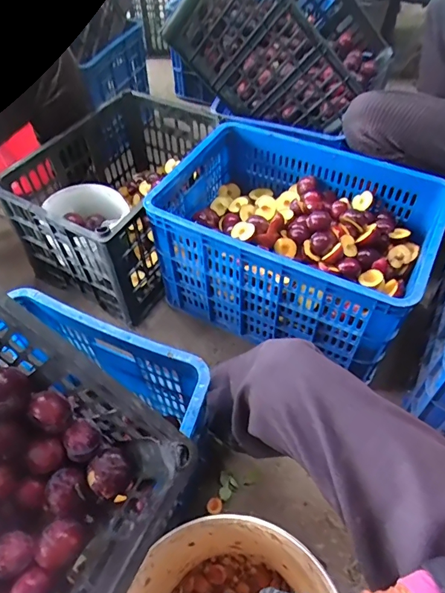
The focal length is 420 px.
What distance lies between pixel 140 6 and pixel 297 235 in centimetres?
146.0

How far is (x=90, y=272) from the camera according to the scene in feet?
3.12

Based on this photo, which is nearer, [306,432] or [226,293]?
[306,432]

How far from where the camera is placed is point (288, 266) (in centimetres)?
72.0

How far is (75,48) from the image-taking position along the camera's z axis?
48.81 inches

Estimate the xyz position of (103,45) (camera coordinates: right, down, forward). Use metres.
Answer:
(-0.377, -0.796, 1.366)

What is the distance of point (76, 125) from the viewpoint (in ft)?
3.53

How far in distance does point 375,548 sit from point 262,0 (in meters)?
1.12

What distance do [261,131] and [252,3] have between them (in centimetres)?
31.0

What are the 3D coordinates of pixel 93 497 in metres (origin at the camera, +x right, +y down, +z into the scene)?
(-0.161, 0.251, 0.509)

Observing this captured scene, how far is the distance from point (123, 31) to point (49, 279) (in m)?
0.87

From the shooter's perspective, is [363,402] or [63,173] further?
[63,173]

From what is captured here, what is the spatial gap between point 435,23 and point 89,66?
96.5 cm

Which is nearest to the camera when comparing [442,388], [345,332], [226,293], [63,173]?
[442,388]

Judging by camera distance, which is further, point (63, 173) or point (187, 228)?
point (63, 173)

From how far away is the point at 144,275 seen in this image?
101.5 centimetres

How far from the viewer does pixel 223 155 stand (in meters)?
1.07

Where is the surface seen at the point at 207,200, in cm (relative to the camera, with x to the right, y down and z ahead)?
(-3.8, -24.1, 106.1)

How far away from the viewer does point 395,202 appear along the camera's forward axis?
0.93 metres

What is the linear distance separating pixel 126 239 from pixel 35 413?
1.532ft

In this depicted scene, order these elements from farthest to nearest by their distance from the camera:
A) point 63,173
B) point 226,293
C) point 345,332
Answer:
point 63,173 → point 226,293 → point 345,332

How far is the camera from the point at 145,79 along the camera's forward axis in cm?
151.1

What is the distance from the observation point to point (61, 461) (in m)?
0.51
